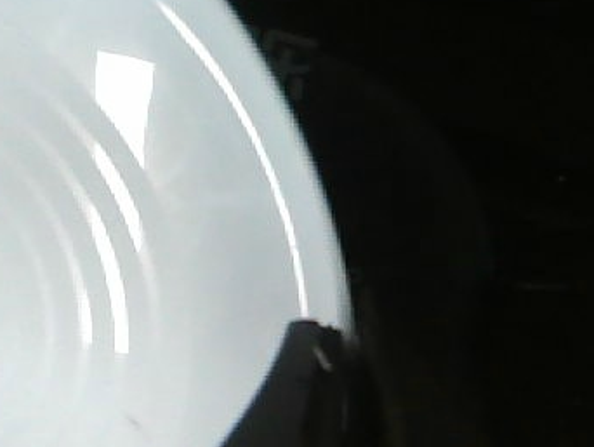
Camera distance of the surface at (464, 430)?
85 mm
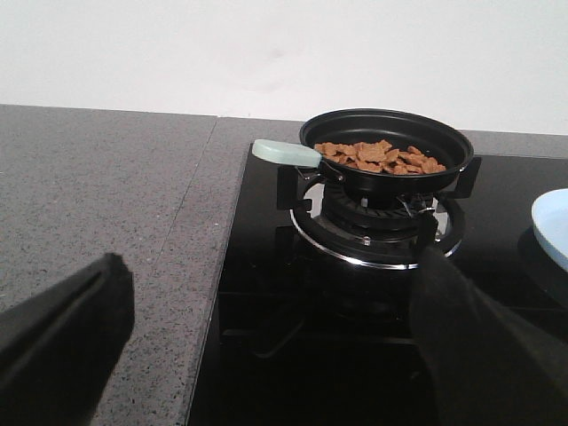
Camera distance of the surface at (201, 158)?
569 mm
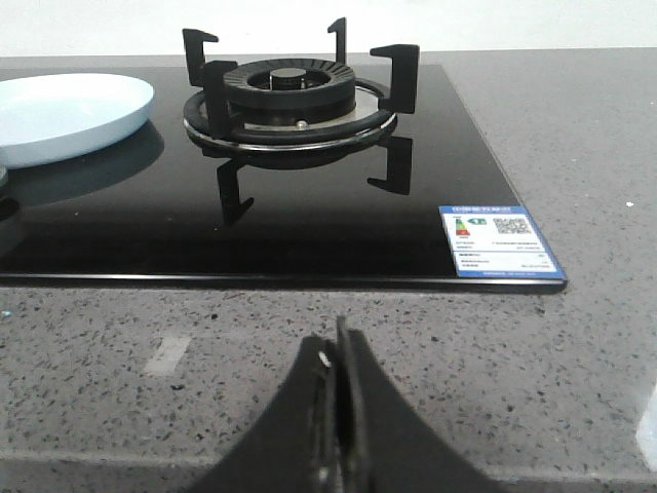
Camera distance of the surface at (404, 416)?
79 mm
